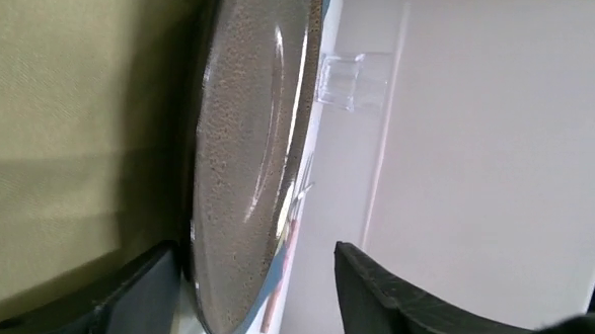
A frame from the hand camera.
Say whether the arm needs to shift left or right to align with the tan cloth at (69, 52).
left
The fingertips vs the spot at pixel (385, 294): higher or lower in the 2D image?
higher
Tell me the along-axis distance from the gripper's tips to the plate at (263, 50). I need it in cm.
12.2 cm
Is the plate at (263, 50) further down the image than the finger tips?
no
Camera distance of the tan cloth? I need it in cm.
8.7 cm
